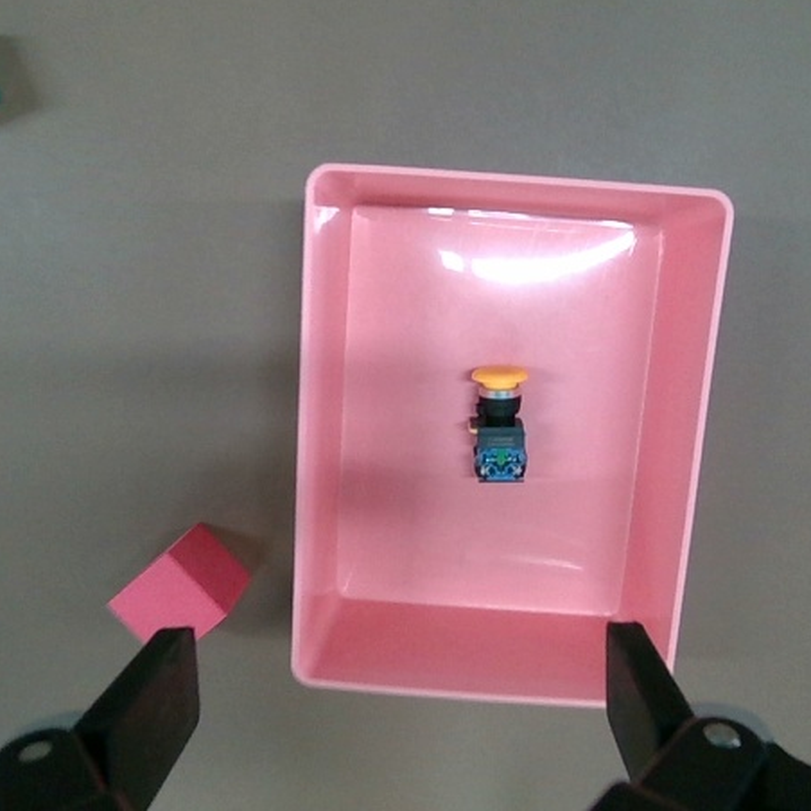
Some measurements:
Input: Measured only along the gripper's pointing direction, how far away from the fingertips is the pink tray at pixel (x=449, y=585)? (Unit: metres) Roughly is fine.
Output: ~0.35 metres
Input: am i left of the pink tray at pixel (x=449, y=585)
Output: yes
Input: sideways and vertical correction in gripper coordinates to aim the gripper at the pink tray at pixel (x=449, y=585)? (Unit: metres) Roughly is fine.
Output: right by 0.02 metres / down by 0.14 metres
